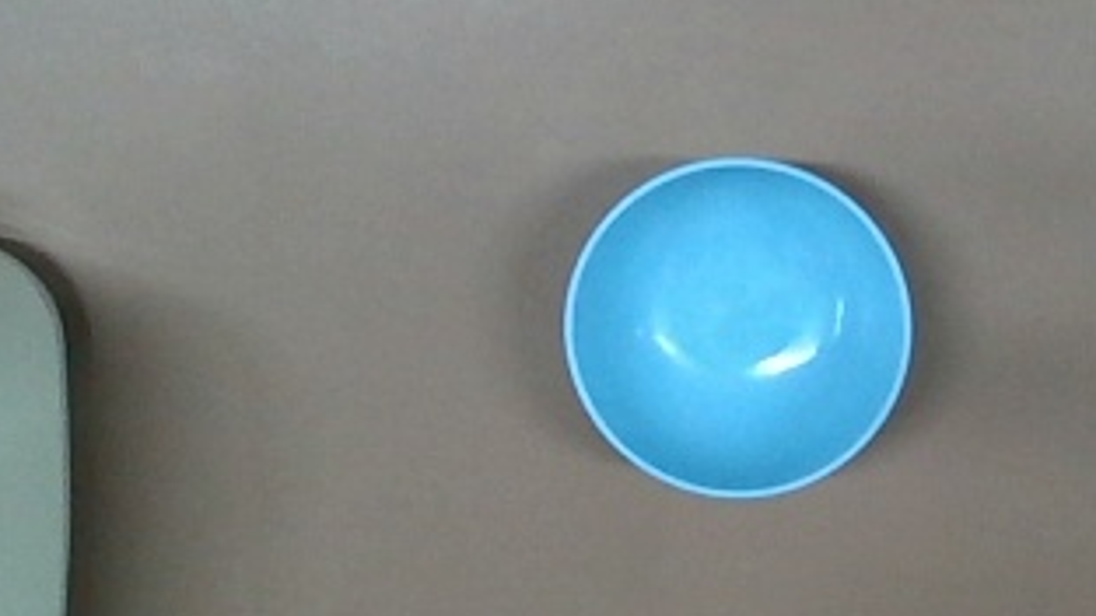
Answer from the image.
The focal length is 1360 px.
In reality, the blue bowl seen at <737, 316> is 13.8 cm wide.
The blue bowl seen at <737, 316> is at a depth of 57.8 cm.
